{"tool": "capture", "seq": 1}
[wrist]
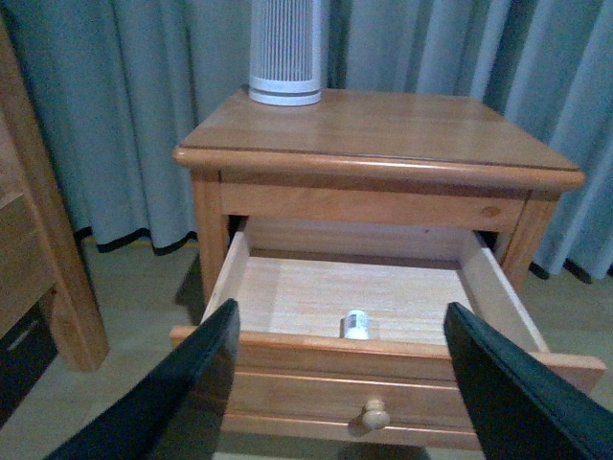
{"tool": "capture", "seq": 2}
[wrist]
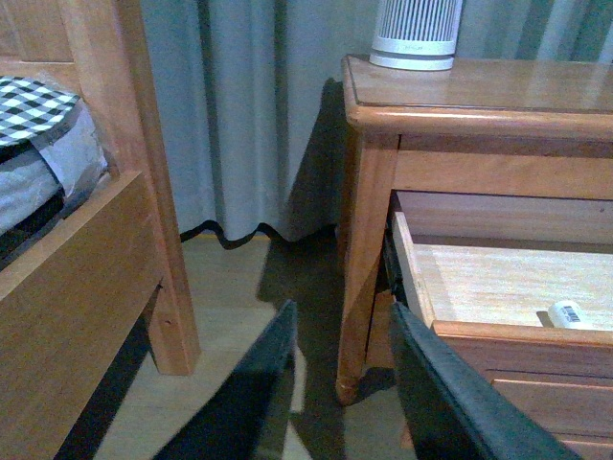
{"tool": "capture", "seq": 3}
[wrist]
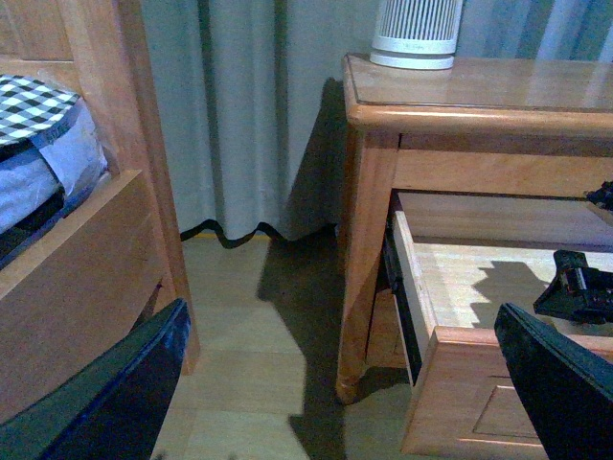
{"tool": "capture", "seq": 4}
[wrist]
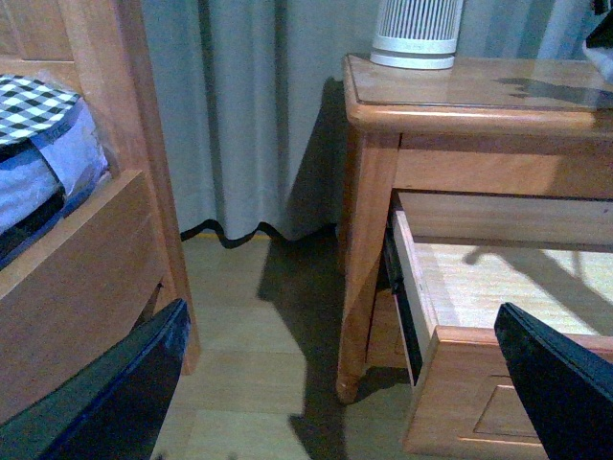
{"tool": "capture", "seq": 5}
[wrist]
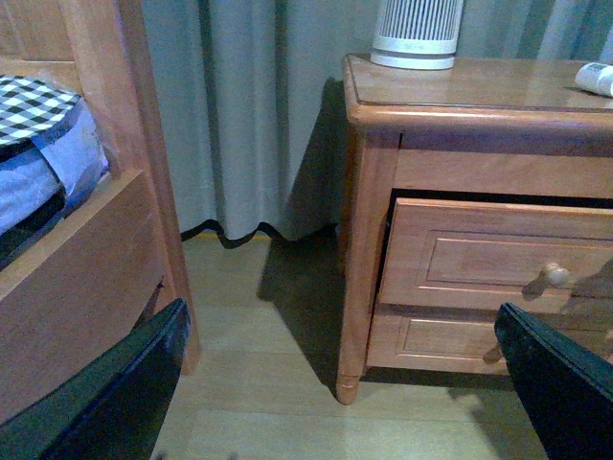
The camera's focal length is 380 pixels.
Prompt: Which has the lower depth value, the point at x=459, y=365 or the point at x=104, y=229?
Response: the point at x=104, y=229

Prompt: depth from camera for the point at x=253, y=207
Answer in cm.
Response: roughly 97.9 cm

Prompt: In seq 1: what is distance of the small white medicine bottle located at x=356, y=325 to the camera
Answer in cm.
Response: roughly 43.7 cm

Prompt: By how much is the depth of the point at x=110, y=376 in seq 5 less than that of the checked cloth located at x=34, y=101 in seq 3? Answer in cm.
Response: 30.6 cm

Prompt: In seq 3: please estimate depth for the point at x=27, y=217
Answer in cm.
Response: roughly 33.8 cm

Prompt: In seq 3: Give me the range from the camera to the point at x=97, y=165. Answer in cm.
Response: roughly 41.8 cm

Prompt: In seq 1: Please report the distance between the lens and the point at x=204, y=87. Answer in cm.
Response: roughly 82.8 cm

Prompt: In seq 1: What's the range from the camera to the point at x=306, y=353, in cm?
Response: roughly 32.2 cm

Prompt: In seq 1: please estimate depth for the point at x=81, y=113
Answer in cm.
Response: roughly 84.6 cm

